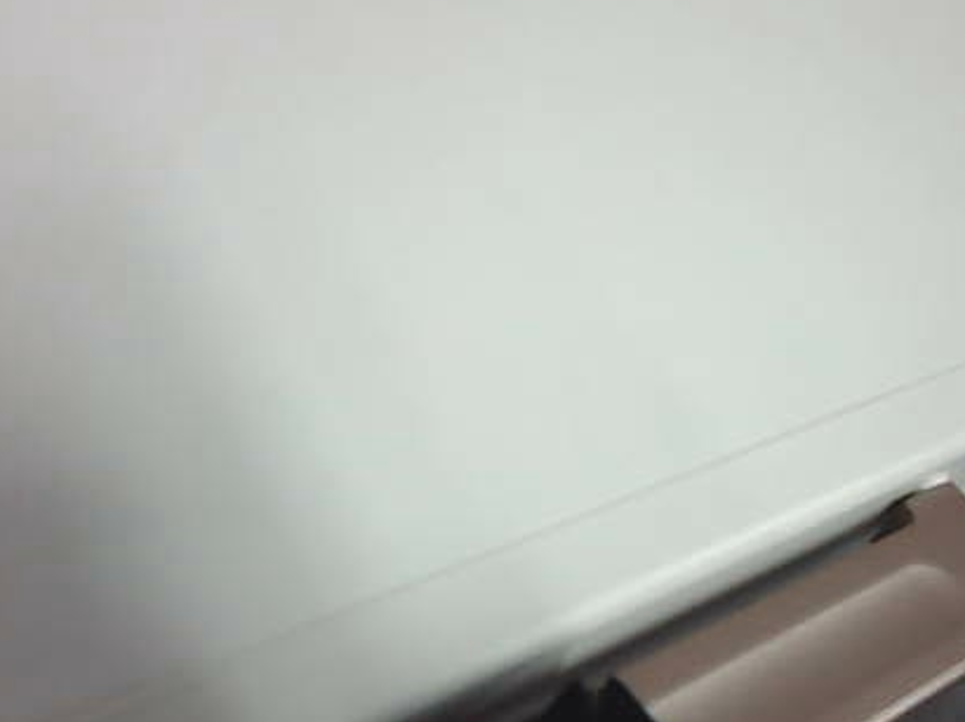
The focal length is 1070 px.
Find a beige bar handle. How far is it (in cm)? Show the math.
Pixel: (862, 640)
Edges: (800, 577), (891, 720)
Apparent span = sqrt((891 - 800)**2 + (720 - 577)**2) = 169 px
Real span ~ 2.3 cm
Depth = focal length * real span / apparent span = 1070 * 2.3 / 169 = 14.6 cm
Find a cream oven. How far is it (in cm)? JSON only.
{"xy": [417, 241], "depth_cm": 15.4}
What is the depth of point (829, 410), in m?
0.162
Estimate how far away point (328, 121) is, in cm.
16.2
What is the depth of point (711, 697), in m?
0.141
